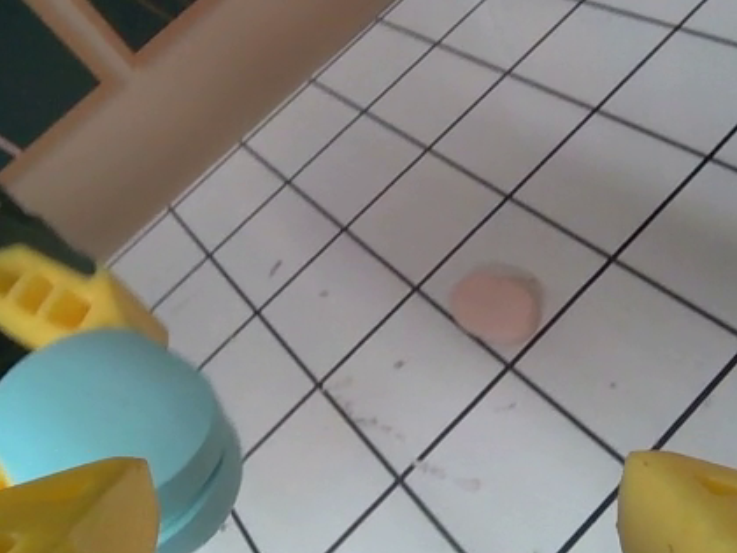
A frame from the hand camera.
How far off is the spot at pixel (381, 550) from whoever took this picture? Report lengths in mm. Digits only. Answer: 424
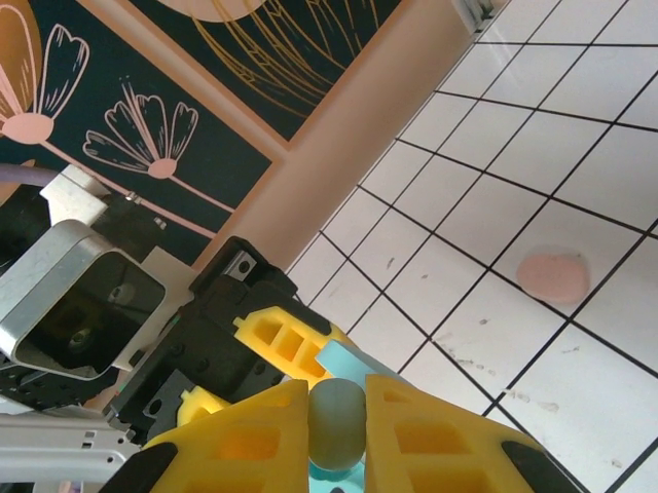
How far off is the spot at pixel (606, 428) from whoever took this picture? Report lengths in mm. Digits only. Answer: 306
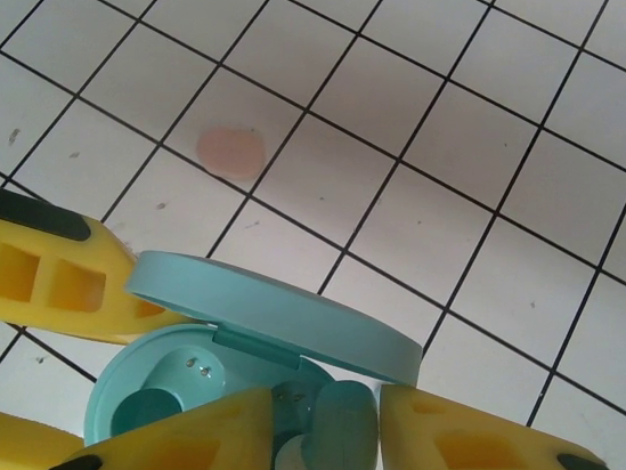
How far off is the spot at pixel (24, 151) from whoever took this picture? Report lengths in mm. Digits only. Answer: 421
